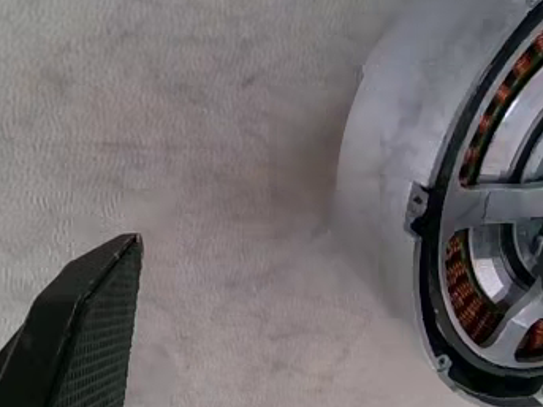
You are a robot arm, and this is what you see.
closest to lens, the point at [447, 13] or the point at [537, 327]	The point at [447, 13].
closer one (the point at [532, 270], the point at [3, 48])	The point at [3, 48].
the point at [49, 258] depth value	4.4in.
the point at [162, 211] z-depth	4.6in.
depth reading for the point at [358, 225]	4.5in.
